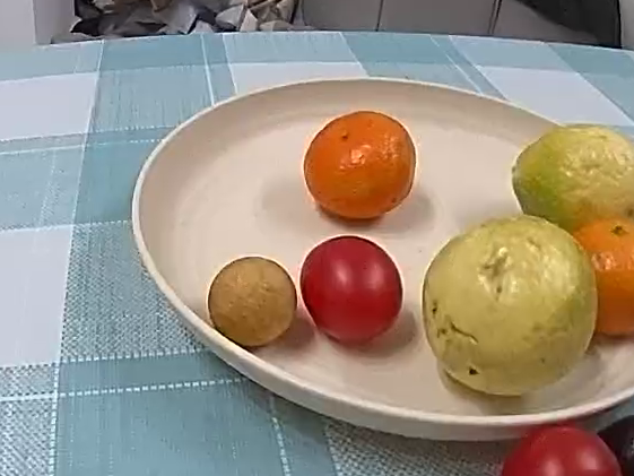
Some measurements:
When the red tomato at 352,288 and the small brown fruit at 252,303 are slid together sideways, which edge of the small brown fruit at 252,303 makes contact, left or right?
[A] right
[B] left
A
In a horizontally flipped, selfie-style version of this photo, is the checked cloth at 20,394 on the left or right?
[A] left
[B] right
B
